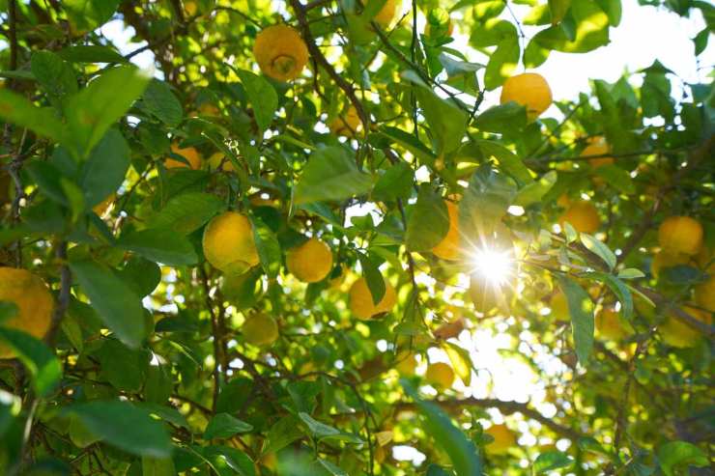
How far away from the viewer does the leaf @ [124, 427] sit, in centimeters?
Depth: 76.9 centimeters.
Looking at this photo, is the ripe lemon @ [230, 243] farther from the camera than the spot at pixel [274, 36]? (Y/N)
N
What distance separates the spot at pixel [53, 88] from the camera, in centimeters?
About 116.5 centimeters from the camera.
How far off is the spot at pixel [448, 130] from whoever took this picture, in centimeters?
It's roughly 105.6 centimeters from the lens.
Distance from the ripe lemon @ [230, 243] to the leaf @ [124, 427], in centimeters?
My estimate is 47.0 centimeters.
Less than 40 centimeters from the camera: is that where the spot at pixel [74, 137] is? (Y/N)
N
